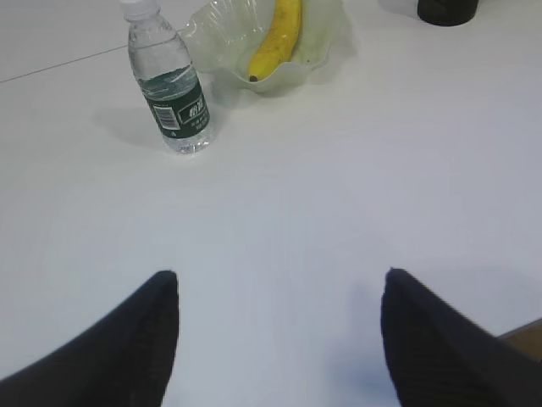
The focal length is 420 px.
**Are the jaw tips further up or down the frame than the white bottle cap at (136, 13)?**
down

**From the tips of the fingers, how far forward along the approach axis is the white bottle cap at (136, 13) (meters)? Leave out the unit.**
0.287

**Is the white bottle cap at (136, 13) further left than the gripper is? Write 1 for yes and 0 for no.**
1

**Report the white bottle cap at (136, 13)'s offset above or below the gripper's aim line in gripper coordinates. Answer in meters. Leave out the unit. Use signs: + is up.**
0.085

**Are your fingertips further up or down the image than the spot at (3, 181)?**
down

